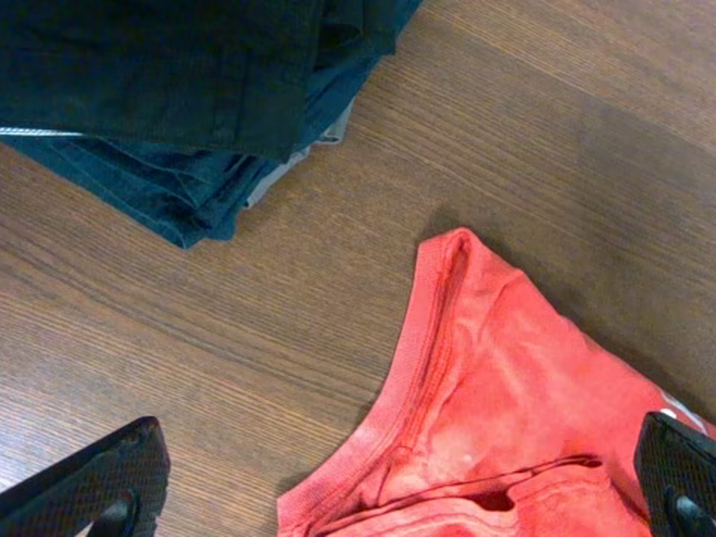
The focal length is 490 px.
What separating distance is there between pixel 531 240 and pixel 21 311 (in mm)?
317

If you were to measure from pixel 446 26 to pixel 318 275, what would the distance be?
19.8 centimetres

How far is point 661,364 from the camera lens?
12.33 inches

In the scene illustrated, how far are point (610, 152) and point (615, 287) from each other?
0.097 metres

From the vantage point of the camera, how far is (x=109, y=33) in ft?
0.823

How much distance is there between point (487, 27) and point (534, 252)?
0.166 metres

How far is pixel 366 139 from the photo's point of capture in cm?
32.4

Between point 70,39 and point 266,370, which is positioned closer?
point 70,39

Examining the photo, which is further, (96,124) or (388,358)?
(388,358)

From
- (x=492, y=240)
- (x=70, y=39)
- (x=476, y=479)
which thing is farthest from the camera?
(x=492, y=240)

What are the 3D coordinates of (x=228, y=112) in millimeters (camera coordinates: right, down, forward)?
(-64, -79, 251)

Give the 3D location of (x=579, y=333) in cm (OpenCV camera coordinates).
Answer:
(14.2, 4.2, 29.8)

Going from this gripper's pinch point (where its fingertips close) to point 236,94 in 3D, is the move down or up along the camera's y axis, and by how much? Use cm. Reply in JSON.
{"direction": "up", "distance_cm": 12.2}

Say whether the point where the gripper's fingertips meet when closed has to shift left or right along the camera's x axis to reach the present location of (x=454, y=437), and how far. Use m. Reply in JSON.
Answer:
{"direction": "right", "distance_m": 0.051}

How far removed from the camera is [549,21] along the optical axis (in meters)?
0.342

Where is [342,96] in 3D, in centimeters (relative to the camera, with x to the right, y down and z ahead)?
(-0.9, -10.7, 30.3)

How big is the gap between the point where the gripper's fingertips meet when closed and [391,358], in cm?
21.2

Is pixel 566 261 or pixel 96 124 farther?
pixel 566 261

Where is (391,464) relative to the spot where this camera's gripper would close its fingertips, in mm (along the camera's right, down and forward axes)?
(12, 85, 197)

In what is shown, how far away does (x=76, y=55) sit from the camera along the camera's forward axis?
254mm

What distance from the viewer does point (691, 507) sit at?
0.076m

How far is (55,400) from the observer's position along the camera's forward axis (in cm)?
29.5

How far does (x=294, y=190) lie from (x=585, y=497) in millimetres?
270

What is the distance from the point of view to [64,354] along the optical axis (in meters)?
0.298

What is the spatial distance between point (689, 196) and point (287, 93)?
0.291m

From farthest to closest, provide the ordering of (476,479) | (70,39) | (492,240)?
(492,240) > (476,479) > (70,39)

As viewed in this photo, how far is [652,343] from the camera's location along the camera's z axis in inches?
12.39
